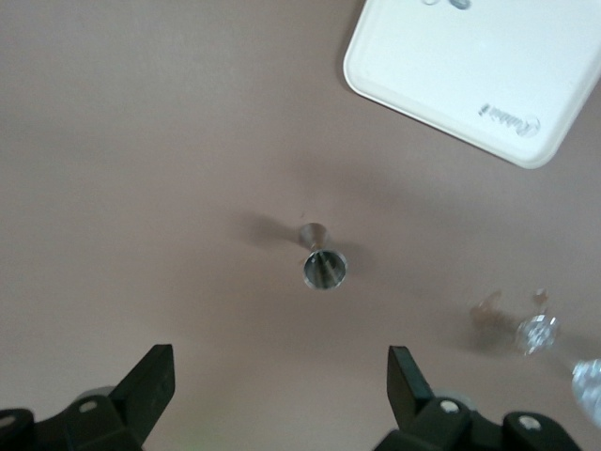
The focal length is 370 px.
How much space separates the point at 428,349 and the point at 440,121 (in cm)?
35.0

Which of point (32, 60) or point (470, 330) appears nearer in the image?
point (32, 60)

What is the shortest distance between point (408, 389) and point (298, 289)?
0.412 metres

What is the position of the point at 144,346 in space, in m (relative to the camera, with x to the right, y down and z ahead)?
(-0.235, 0.172, 0.534)

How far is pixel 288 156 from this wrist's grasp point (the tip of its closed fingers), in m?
0.340

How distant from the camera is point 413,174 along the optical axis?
0.487 m

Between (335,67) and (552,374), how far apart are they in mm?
614

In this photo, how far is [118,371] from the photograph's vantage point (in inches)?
21.43

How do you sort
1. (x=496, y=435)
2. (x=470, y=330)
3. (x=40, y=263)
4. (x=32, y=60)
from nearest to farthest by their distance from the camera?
(x=496, y=435), (x=32, y=60), (x=40, y=263), (x=470, y=330)

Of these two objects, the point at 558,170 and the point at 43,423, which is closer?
the point at 43,423

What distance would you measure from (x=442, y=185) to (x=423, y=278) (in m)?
0.140

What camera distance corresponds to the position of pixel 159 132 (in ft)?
1.459

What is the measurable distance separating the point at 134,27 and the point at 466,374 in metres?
0.685

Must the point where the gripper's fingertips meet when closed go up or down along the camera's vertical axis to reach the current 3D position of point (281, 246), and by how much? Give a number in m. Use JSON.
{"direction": "up", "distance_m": 0.039}

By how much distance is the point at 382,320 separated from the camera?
55.4 cm

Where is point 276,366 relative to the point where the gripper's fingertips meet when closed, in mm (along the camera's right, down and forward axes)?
(-32, 151, 400)

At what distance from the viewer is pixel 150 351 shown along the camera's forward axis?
140mm

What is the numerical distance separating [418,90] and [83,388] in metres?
0.641

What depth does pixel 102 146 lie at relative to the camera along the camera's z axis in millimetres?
444

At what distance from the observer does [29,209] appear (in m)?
0.460

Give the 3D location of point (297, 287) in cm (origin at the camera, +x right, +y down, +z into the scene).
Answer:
(-0.9, 8.4, 52.5)

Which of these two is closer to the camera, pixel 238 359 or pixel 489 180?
pixel 489 180

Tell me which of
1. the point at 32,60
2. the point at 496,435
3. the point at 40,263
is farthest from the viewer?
the point at 40,263

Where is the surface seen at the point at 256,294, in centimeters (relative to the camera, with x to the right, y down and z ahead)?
(-6.7, 9.3, 52.3)

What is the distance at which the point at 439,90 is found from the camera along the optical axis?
1.492 feet

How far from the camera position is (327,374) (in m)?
0.577

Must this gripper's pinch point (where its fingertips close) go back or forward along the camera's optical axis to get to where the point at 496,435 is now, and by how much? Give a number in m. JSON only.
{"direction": "back", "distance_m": 0.065}
